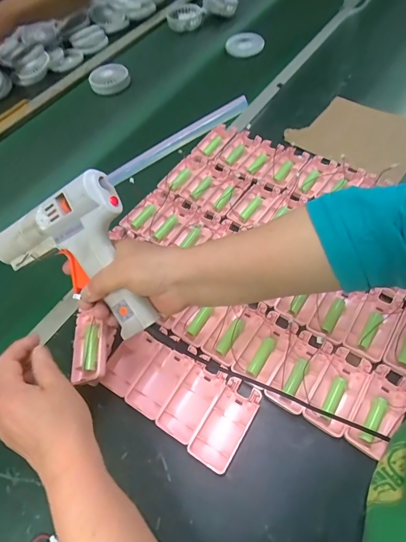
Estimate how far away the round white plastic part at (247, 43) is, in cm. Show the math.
Edges: (225, 45), (264, 45)
Real span ~ 10.0 cm
Span in the image = 264 - 225 = 39 px
Focal length ~ 360 px
Distance = focal length * real span / span in the image = 360 * 10.0 / 39 = 92.3 cm
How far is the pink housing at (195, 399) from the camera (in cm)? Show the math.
Edges: (221, 373), (176, 439)
Real span ~ 9.2 cm
Span in the image = sqrt((221 - 176)**2 + (439 - 373)**2) = 80 px
Distance = focal length * real span / span in the image = 360 * 9.2 / 80 = 41.4 cm
